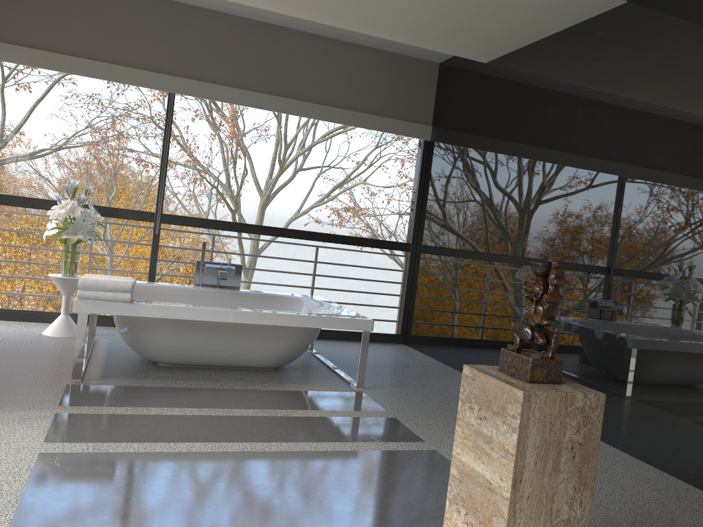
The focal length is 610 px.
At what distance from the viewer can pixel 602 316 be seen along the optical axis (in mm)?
3853

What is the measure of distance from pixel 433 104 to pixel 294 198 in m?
2.26

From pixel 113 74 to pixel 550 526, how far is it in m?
5.08

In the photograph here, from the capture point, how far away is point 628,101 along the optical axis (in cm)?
383

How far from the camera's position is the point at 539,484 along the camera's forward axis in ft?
5.63

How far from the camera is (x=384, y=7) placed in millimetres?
4509

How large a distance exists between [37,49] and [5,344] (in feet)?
8.22

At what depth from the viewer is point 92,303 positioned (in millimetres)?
3690

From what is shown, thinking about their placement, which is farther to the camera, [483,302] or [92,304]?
[483,302]

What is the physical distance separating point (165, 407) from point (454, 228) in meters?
3.29

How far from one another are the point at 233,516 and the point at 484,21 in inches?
151

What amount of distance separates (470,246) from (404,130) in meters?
1.59

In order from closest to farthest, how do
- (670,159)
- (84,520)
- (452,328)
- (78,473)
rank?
1. (84,520)
2. (78,473)
3. (670,159)
4. (452,328)

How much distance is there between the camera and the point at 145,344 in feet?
13.6

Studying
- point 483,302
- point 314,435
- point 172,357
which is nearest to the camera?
point 314,435

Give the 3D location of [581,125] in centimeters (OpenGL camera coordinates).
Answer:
(159, 91, -422)

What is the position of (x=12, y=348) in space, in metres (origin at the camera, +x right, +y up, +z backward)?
(-2.41, -0.65, -4.33)

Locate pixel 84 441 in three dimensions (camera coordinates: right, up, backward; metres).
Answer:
(-1.21, -0.84, -2.77)

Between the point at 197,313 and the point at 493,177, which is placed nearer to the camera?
the point at 197,313

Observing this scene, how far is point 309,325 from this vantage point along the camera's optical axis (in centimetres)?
416

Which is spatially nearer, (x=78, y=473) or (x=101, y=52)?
(x=78, y=473)

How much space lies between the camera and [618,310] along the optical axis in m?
3.73

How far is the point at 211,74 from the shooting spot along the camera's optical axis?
5.64 metres
